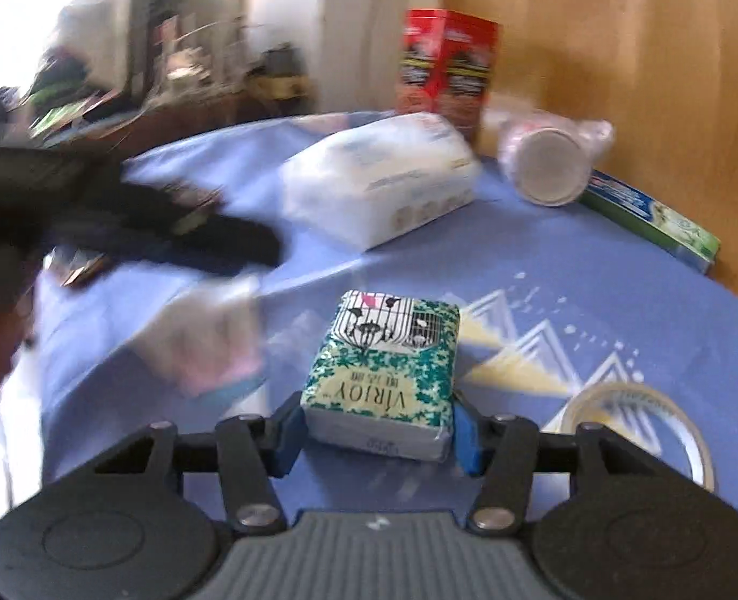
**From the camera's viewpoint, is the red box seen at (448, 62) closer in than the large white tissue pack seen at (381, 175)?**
No.

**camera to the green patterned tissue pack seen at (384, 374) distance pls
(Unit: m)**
The green patterned tissue pack seen at (384, 374) sits about 0.128 m away.

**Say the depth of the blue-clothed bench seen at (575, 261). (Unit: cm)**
The depth is 28.9 cm.

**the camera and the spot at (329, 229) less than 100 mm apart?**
No.

